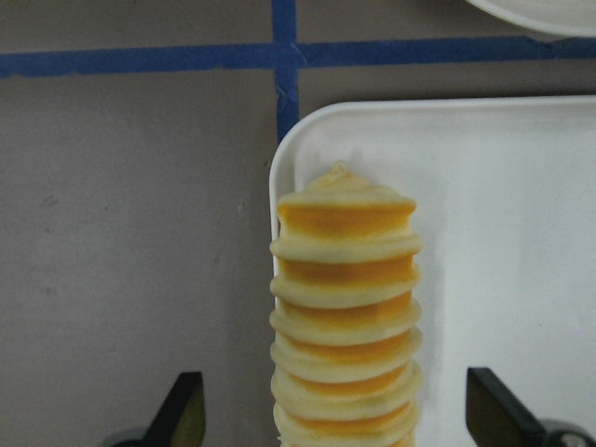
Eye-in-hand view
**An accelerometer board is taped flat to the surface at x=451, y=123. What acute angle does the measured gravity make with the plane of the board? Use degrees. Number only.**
87

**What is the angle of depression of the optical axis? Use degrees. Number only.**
74

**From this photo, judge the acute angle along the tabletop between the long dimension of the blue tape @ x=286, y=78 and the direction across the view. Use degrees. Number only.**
90

